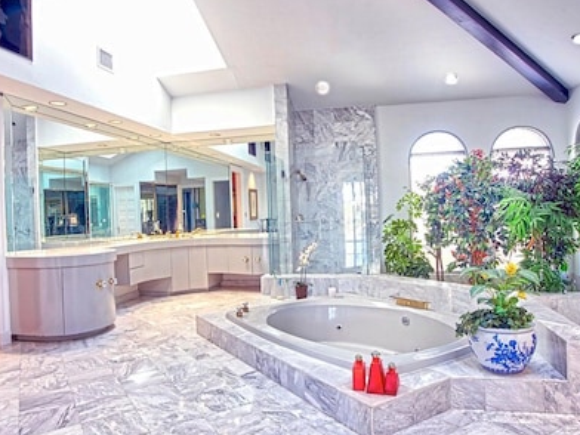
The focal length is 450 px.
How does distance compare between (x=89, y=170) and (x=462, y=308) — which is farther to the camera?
(x=89, y=170)

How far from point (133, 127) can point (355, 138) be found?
3.09 m

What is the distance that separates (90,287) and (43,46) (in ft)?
7.33

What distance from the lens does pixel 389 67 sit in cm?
572

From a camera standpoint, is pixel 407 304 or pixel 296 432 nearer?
pixel 296 432

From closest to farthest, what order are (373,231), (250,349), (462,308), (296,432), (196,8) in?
1. (296,432)
2. (250,349)
3. (462,308)
4. (196,8)
5. (373,231)

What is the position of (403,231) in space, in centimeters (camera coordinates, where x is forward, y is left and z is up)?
(530, -132, -17)

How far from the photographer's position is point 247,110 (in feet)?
20.1

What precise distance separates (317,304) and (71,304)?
2.34 metres

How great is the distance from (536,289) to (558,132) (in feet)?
10.3

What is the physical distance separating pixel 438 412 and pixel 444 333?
3.75 ft

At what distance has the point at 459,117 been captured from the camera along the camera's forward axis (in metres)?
6.38

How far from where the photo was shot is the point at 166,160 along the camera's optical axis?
673 centimetres

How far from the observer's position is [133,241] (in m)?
5.95

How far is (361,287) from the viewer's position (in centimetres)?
526

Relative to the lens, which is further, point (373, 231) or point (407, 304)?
point (373, 231)

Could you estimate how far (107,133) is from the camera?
576 cm

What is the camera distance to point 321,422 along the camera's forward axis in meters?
2.39

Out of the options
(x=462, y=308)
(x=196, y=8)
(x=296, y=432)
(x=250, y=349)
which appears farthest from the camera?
(x=196, y=8)

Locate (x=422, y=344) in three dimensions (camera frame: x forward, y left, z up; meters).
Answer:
(3.80, -1.12, -1.08)

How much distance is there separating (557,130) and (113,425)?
244 inches

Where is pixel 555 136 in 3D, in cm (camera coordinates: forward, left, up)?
(605, -347, 105)

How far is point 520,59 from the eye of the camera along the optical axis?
5112 millimetres
